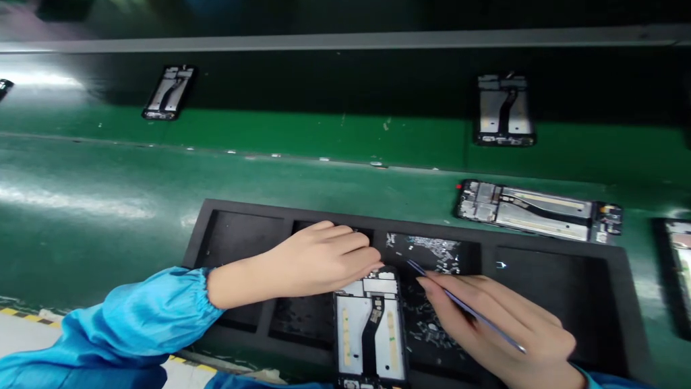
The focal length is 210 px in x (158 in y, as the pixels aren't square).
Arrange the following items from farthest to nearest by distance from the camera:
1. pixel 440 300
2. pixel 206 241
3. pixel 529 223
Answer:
pixel 529 223 > pixel 206 241 > pixel 440 300

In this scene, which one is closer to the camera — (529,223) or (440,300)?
(440,300)

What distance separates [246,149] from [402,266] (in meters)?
0.33

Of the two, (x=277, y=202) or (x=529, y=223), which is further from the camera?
(x=529, y=223)

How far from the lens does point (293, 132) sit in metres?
0.36

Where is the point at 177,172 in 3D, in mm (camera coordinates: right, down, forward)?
(-281, -51, 300)

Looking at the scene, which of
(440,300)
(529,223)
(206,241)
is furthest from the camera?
(529,223)

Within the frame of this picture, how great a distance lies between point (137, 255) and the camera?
249mm

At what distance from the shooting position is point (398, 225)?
0.975ft

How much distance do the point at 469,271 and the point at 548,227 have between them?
5.08 inches

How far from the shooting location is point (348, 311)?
0.843ft

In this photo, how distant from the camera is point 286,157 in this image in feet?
1.12

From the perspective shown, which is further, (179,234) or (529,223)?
(529,223)

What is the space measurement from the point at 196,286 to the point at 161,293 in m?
0.04

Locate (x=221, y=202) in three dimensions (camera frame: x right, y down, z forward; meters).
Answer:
(-0.175, 0.016, 0.272)

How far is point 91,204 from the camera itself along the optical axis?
264mm

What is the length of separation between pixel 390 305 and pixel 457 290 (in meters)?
0.08

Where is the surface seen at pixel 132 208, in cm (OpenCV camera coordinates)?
(-34.8, 3.0, 27.3)

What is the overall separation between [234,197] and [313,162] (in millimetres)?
144

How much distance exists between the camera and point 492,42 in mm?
411

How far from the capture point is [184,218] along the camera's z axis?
283 mm

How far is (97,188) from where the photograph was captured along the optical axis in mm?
271

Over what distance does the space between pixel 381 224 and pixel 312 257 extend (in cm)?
11.8
